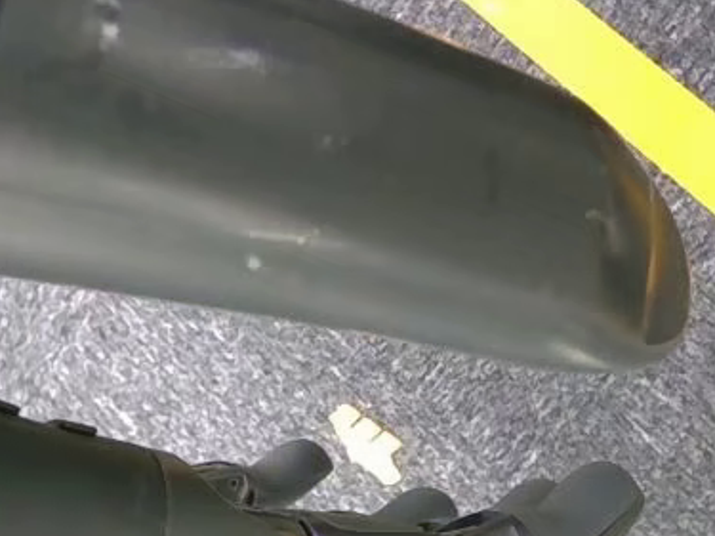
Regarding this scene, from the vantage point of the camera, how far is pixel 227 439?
2.812 ft

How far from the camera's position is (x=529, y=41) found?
0.678 meters

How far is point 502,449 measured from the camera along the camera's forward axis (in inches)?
27.96

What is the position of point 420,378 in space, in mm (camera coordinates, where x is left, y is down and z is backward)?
(-58, 101, -746)

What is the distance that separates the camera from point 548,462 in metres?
0.689

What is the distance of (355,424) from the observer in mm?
779

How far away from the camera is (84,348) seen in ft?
3.103

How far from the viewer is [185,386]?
0.878 m

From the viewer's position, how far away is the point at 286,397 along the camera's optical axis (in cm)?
81.7

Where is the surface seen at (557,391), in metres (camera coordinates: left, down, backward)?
(-0.170, 0.105, -0.682)

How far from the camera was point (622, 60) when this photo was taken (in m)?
0.640

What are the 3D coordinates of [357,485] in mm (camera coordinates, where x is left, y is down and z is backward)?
(-1, 208, -781)
